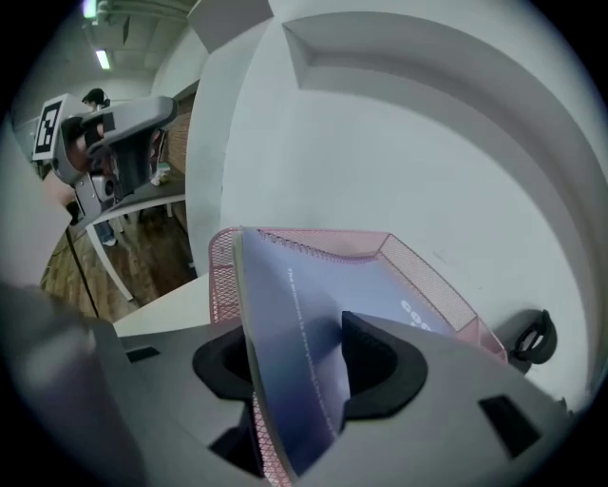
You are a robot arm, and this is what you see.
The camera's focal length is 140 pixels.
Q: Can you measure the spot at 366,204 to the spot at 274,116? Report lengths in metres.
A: around 0.380 metres
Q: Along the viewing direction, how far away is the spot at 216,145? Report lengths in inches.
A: around 12.9 inches
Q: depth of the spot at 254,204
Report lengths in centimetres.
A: around 50.2 centimetres
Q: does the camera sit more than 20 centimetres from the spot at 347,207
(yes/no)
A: yes
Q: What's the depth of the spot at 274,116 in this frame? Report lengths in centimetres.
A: around 34.6 centimetres
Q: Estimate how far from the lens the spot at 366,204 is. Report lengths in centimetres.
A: around 36.4 centimetres
